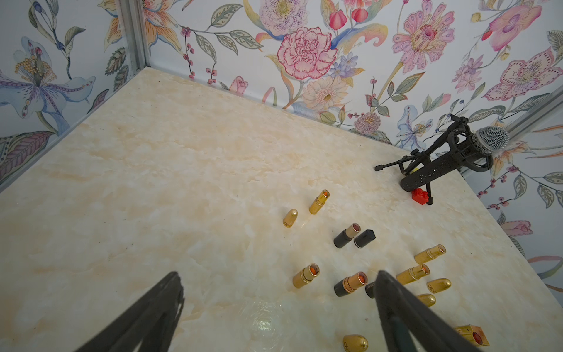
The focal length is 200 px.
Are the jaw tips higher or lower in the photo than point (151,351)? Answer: Higher
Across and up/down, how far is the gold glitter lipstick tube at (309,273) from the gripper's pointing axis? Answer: Right by 42 mm / down by 150 mm
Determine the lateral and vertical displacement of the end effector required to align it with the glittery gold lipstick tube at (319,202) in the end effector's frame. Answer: Right by 79 mm / down by 134 mm
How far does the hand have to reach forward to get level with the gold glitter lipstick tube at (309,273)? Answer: Approximately 120 mm
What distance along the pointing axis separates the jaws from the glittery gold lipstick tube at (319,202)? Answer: Approximately 253 mm
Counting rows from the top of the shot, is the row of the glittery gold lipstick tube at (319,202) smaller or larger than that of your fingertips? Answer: Smaller
